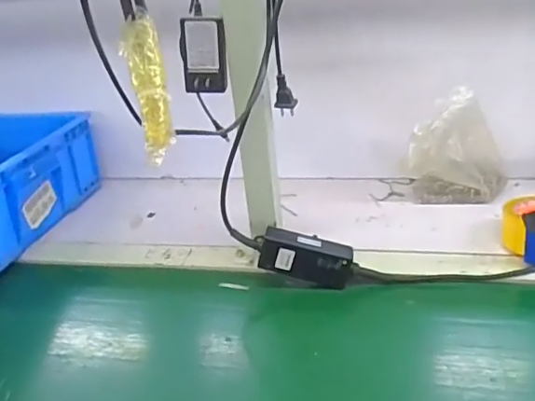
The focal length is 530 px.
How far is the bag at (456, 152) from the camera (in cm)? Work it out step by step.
Edges: (458, 86), (458, 204)
Actual span ≈ 18.0 cm
Span in pixels = 204 − 86 = 118 px
Depth = focal length × actual span / span in pixels = 530 × 18.0 / 118 = 80.8 cm
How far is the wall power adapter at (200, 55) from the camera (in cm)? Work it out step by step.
Edges: (200, 16), (205, 93)
Actual span ≈ 8.7 cm
Span in pixels = √((205 − 200)² + (93 − 16)²) = 77 px
Depth = focal length × actual span / span in pixels = 530 × 8.7 / 77 = 59.9 cm
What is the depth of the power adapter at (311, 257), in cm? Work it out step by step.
Edges: (261, 246), (351, 271)
Actual span ≈ 12.0 cm
Span in pixels = √((351 − 261)² + (271 − 246)²) = 93 px
Depth = focal length × actual span / span in pixels = 530 × 12.0 / 93 = 68.4 cm
